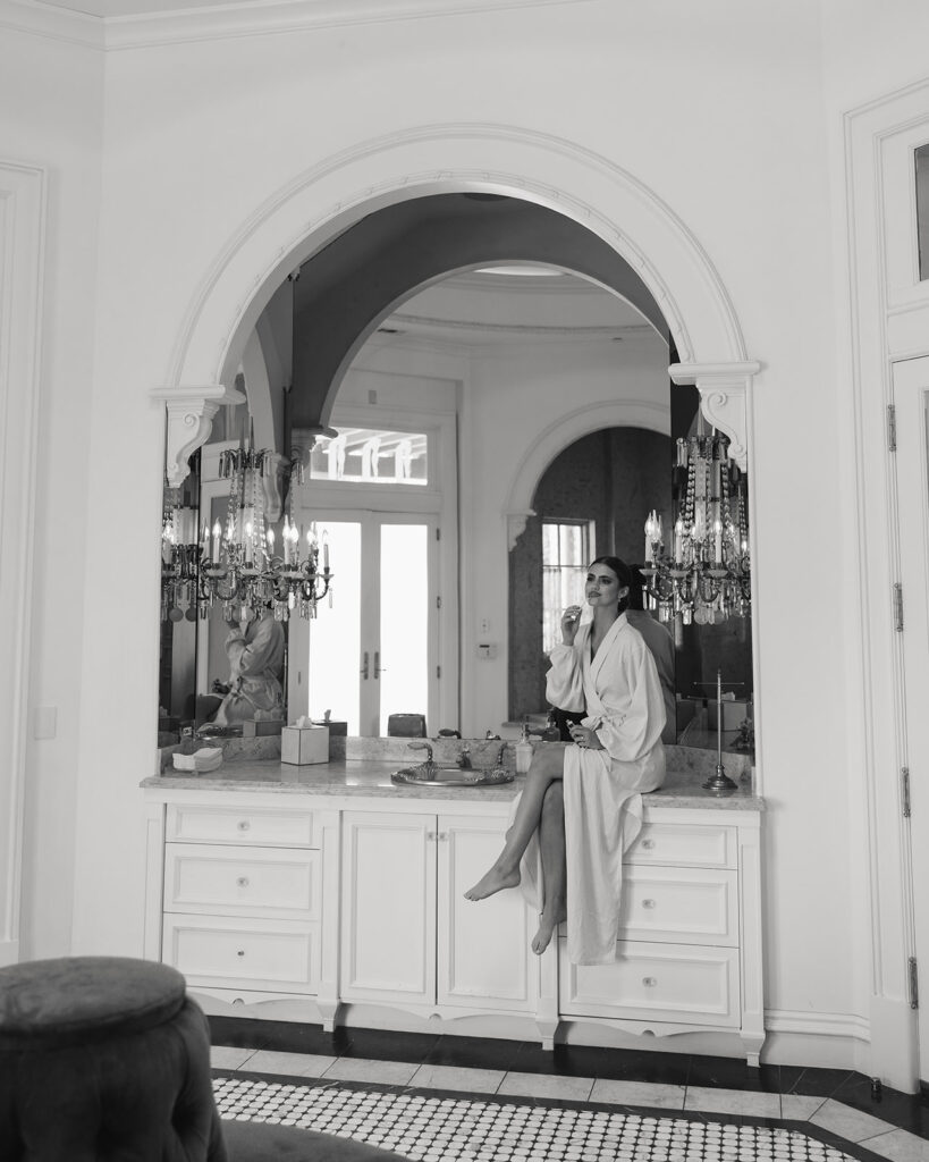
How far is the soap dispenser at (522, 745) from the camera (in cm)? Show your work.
Edges: (523, 722), (523, 774)
Physical size ≈ 21.2 cm
Size in the image = 774 - 722 = 52 px
Focal length ≈ 1020 px
Depth = focal length · physical size / size in the image = 1020 · 21.2 / 52 = 415.8 cm
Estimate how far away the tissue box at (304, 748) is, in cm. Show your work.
Edges: (280, 745), (329, 745)
Physical size ≈ 20.4 cm
Size in the image = 329 - 280 = 49 px
Depth = focal length · physical size / size in the image = 1020 · 20.4 / 49 = 424.7 cm
